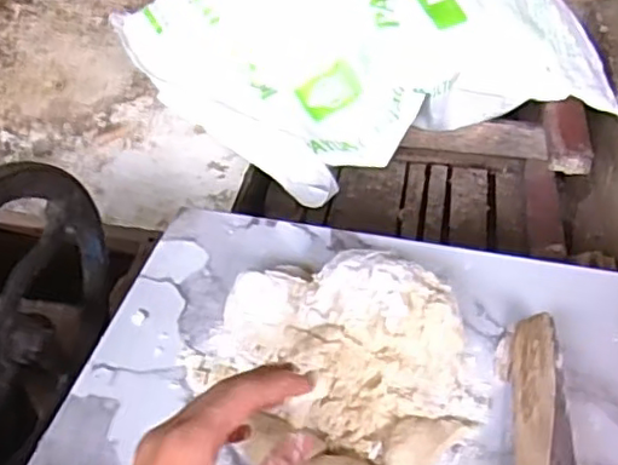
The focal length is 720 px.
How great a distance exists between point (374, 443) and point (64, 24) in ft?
3.588

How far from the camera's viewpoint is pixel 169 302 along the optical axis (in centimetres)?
56.2

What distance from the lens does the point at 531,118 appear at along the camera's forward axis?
1098 mm

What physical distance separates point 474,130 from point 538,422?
0.732 m

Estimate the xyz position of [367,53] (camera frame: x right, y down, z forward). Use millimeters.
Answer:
(80, -246, 980)

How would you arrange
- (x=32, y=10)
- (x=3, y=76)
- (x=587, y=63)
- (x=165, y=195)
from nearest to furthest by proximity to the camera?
(x=165, y=195), (x=587, y=63), (x=3, y=76), (x=32, y=10)

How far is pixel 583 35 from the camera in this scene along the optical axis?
1.099 m

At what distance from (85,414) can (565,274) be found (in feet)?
1.215

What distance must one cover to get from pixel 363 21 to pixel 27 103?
0.538m

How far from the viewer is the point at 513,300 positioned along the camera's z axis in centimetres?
55.0

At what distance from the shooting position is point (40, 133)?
1.070 m

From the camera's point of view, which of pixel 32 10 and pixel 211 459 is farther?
pixel 32 10

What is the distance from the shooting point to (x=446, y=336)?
1.649ft

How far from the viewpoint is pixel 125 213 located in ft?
3.101

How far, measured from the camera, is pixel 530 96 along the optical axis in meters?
1.014

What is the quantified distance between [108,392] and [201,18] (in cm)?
67.9

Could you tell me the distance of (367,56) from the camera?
978 millimetres

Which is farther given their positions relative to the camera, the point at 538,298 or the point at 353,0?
the point at 353,0

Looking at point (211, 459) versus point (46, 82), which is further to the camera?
point (46, 82)

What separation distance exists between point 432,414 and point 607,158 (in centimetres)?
84.5

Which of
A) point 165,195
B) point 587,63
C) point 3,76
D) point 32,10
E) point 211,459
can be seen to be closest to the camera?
point 211,459

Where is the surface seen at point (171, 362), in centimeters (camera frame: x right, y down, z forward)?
(-9.8, 9.3, 52.1)

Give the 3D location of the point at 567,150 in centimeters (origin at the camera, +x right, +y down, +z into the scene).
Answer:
(33.8, -10.7, 92.0)
